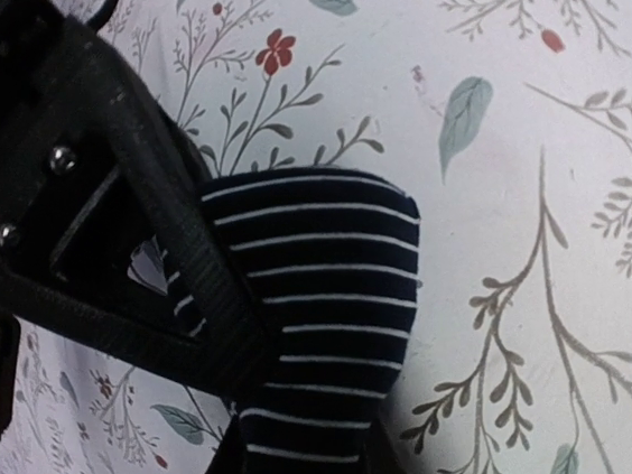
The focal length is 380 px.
> What is the distance between the camera and the floral table cover at [532, 146] in cm?
8.8
> farther from camera: the point at [465, 233] or the point at [235, 439]?
point at [465, 233]
> how far the floral table cover at [532, 146] from the underwear at [325, 280]
In cm, please.
6.5
> how far away is the underwear at [325, 280] from the camera in this shot
In cm, please.
7.7
